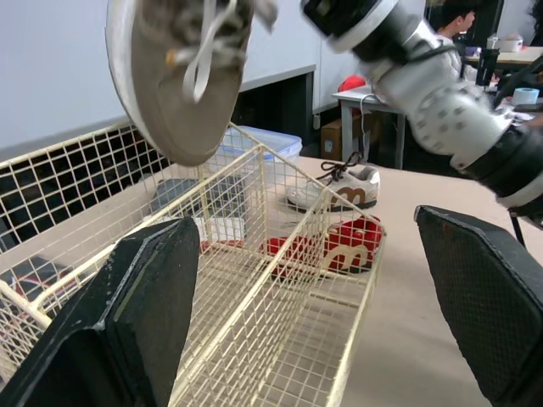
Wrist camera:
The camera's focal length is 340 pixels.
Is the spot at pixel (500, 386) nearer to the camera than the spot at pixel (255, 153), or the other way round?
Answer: The spot at pixel (500, 386)
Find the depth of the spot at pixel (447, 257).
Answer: Approx. 3.3 inches
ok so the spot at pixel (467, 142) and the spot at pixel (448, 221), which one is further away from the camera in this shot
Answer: The spot at pixel (467, 142)
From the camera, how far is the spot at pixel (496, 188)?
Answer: Approx. 10.0 inches
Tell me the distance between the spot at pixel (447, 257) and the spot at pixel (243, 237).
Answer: Approx. 15.6 inches
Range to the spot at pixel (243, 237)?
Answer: Approx. 18.4 inches
